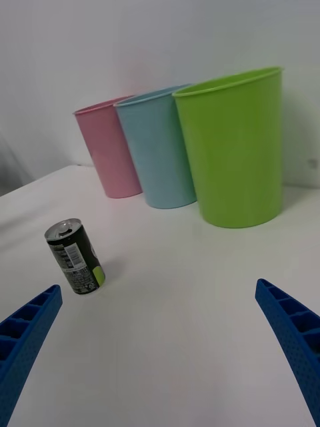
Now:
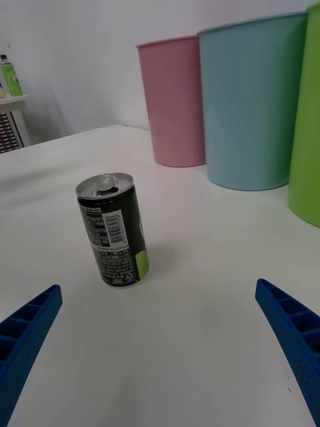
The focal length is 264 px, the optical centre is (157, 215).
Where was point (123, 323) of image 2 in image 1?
[91, 314]
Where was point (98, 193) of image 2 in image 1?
[59, 234]
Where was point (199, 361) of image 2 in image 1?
[138, 323]
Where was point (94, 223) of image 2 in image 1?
[60, 254]
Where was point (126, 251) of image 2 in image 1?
[85, 268]
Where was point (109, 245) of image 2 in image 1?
[73, 266]
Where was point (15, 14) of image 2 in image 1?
out of view
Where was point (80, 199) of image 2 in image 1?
[48, 241]
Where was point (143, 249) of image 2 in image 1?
[98, 265]
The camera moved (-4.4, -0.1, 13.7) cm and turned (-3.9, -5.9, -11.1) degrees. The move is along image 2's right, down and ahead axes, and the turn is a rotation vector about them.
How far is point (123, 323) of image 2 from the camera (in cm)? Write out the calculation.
In image 1: (91, 314)
Lens distortion: small
With the camera's turn undone = (91, 314) rotated by (3.9, 5.9, 11.1) degrees = (105, 281)
Shift in y = 281 - 323 = -42 px
Pixels from centre = 281 - 215 = 66 px
Depth = (focal length * move down - pixels from centre * move ahead) / shift = (264 * (-0.1) - 66 * 13.7) / (-42) = (-26.4 - 904.2) / (-42) = -930.6 / (-42) = 22.2 cm
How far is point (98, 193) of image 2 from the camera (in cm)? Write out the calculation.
In image 1: (59, 234)
Lens distortion: small
With the camera's turn undone = (59, 234) rotated by (3.9, 5.9, 11.1) degrees = (89, 200)
Shift in x = 89 - 98 = -9 px, too small to triangulate
Depth by eye: about 22.2 cm
